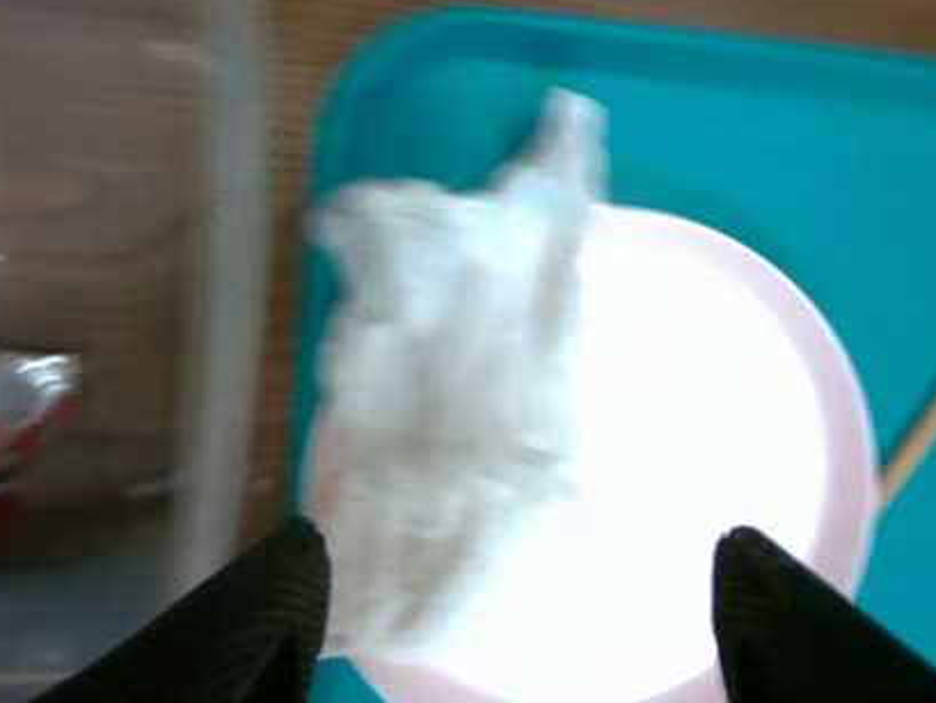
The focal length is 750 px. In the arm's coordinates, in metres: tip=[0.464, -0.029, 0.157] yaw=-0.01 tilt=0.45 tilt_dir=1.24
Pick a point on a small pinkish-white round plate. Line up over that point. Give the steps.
Small pinkish-white round plate: pixel (722, 406)
Going straight down, the gripper lands at: (453, 392)
Error right in the image ≈ 0.096 m
Error up in the image ≈ -0.010 m
Image right, in the arm's axes = (cos(yaw), sin(yaw)) = (cos(-0.01), sin(-0.01)) = (1.000, -0.010)
Image up, in the arm's axes = (-sin(yaw), cos(yaw)) = (0.010, 1.000)
Move = error right × image right + error up × image up = 0.096 × (1.000, -0.010) + (-0.010) × (0.010, 1.000) = (0.096, -0.011) m
New position = tip + move = (0.464, -0.029) + (0.096, -0.011) = (0.560, -0.040) m
Length of the move = √(0.096² + (-0.011)²) = 0.097 m
Lined up before the move (within 0.02 m)? 0.097 ≥ 0.02, so no
